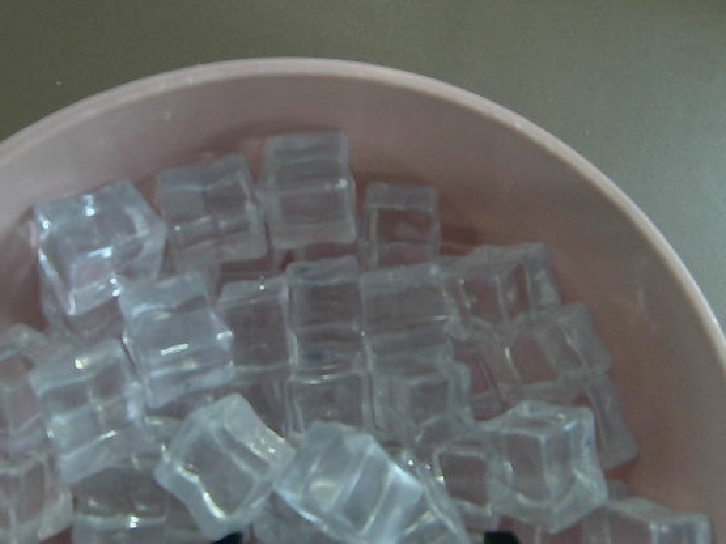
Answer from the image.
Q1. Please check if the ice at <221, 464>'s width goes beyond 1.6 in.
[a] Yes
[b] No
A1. [b]

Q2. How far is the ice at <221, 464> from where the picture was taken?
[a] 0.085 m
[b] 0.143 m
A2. [b]

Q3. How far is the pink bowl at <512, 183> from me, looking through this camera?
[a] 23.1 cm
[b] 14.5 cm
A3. [b]

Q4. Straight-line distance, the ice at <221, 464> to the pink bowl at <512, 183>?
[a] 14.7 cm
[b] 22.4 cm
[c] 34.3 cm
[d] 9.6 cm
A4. [d]

